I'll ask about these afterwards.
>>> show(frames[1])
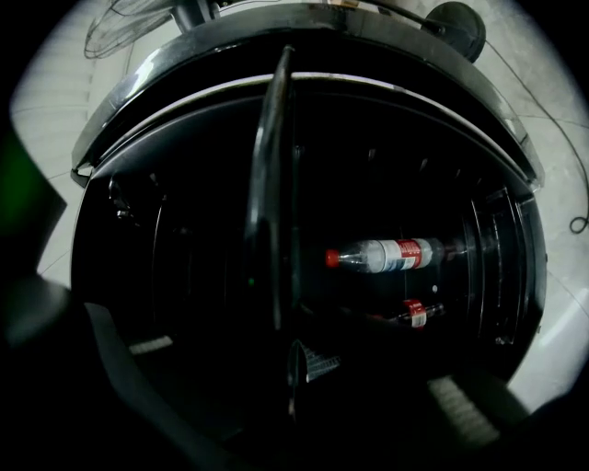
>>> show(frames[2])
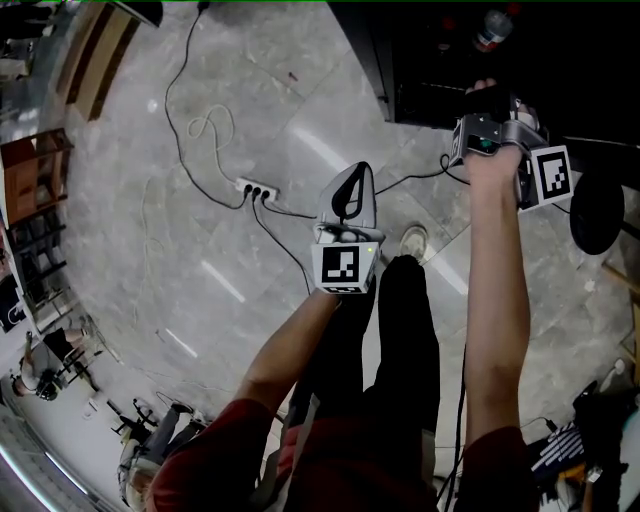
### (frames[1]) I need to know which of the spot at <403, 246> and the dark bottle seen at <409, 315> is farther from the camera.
the spot at <403, 246>

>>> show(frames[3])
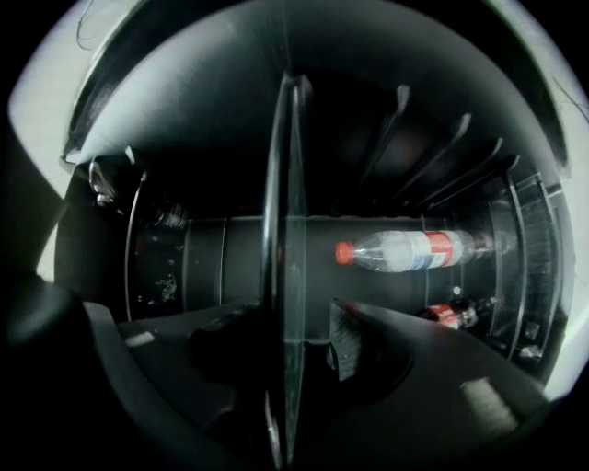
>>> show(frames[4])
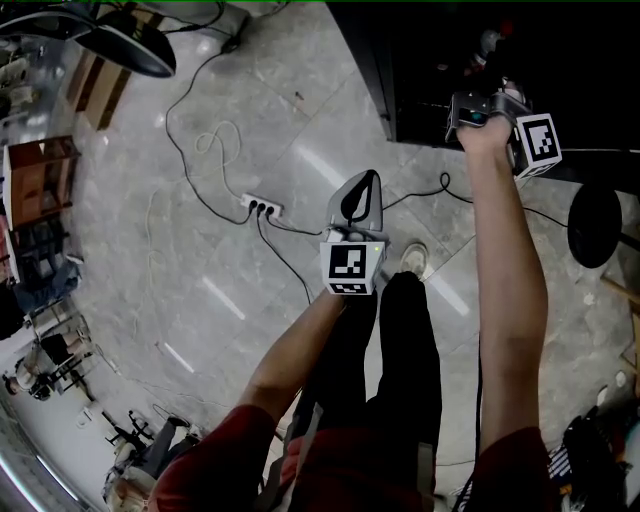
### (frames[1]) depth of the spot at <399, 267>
22.9 centimeters

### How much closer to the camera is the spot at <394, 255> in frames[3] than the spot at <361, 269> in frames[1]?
7.2 centimeters

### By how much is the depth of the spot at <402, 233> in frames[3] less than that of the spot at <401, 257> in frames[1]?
3.8 centimeters

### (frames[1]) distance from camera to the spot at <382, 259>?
23.0 centimeters

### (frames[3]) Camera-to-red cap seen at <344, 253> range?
19.7 centimeters

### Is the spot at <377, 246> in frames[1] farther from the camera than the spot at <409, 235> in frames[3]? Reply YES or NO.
YES

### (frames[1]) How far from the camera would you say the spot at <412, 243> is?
23.5 centimeters

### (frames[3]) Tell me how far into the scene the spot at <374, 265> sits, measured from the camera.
19.0 centimeters

